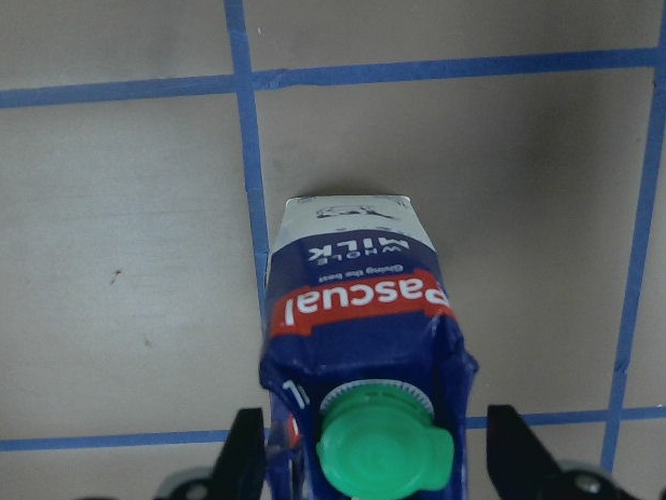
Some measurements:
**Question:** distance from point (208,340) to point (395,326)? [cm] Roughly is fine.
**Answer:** 23 cm

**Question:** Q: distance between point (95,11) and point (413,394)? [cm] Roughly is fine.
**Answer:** 26 cm

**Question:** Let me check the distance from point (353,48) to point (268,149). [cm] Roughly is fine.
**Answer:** 7 cm

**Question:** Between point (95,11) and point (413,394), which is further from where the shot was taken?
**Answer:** point (95,11)

